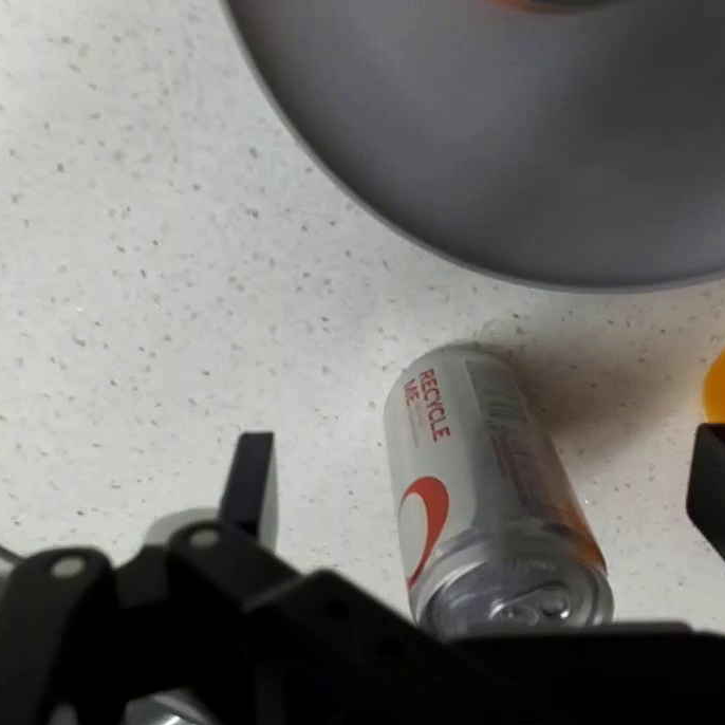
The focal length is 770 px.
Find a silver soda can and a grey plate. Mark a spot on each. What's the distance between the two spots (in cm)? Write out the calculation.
Silver soda can: pixel (503, 561), depth ≈ 20.3 cm
Grey plate: pixel (634, 144), depth ≈ 24.6 cm
Gap across the image ≈ 13.3 cm
Depth gap = 24.6 - 20.3 = 4.3 cm
Total distance = sqrt(gap across the image^2 + depth gap^2) = sqrt(13.3^2 + 4.3^2) = 14.0 cm
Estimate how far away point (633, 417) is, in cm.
31.1
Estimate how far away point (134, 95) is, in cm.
23.5
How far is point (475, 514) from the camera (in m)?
0.213
